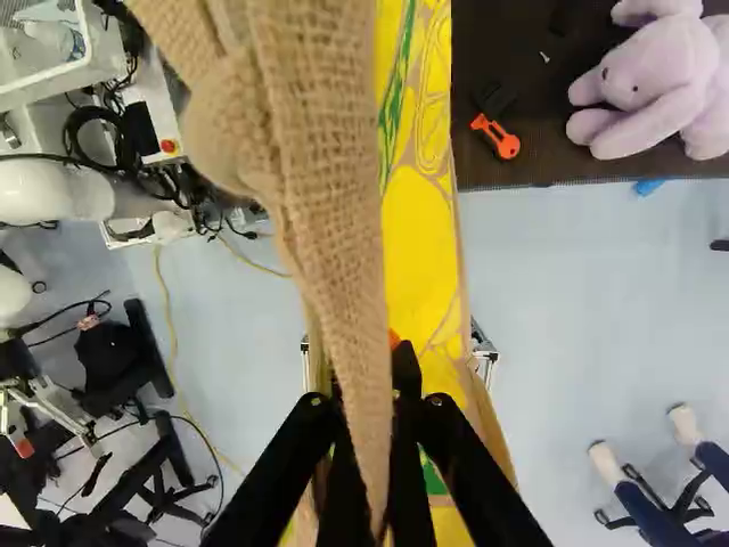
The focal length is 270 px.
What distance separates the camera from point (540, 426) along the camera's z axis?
137.3 centimetres

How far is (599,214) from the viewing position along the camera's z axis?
3.558 ft

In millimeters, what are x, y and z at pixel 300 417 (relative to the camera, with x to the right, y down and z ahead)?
(-31, 57, 117)

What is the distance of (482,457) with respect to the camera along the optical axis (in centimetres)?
9.9

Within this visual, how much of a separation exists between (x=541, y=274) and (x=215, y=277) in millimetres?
1472

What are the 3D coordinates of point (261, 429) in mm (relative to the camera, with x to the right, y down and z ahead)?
(-613, 809, 1516)

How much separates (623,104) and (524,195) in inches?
29.86

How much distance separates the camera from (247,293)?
1305mm

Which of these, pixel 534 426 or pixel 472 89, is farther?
pixel 534 426

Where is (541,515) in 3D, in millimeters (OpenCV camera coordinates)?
(983, 1342, 1536)

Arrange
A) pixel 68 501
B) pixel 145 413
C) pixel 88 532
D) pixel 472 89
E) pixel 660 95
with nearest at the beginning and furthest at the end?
pixel 660 95 < pixel 472 89 < pixel 88 532 < pixel 145 413 < pixel 68 501

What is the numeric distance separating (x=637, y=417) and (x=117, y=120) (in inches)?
91.64

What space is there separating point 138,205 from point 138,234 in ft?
0.241

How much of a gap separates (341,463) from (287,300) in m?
1.261

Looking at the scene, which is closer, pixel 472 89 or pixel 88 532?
pixel 472 89

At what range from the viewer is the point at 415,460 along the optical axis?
9.9cm

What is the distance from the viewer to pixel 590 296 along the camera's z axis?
1.177m

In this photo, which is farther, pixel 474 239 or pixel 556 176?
pixel 474 239

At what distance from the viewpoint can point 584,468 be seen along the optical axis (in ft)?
4.667

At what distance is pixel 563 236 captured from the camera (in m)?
1.119

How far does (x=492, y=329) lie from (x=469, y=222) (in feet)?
1.655

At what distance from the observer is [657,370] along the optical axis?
1243 millimetres

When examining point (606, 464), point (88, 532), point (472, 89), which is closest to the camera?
point (472, 89)
